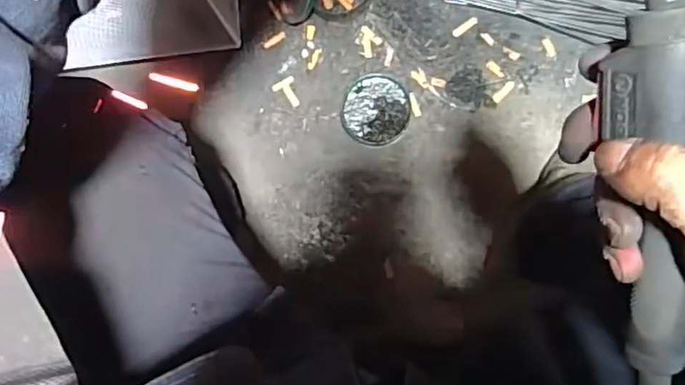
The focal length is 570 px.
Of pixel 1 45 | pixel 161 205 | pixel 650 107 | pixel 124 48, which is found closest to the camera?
pixel 1 45

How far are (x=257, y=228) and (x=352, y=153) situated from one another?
17.5 centimetres

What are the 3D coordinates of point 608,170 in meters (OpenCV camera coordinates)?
(0.105, -0.009, 0.229)

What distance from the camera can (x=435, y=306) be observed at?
31.72 inches

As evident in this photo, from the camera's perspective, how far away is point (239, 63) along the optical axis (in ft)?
2.732

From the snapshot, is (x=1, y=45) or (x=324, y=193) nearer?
(x=1, y=45)

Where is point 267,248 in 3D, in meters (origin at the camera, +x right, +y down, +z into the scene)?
(-0.109, 0.082, 0.831)

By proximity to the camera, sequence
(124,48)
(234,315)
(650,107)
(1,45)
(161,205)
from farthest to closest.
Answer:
(124,48) → (234,315) → (161,205) → (650,107) → (1,45)

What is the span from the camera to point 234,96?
83.6 centimetres

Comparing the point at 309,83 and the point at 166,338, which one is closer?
the point at 166,338

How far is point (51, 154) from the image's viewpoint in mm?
416

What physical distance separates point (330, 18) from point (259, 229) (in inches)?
12.55

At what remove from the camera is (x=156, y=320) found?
0.406 meters

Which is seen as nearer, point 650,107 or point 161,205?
point 650,107

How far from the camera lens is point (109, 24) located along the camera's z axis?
748mm

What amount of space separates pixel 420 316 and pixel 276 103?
14.43 inches

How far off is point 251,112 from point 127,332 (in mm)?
490

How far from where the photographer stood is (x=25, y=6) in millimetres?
208

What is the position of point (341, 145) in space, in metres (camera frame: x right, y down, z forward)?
(-0.002, -0.067, 0.823)

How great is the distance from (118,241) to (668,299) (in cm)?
32.2

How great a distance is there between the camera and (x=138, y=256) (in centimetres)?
39.6

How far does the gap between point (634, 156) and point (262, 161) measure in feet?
2.133

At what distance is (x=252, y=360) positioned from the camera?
0.920 feet
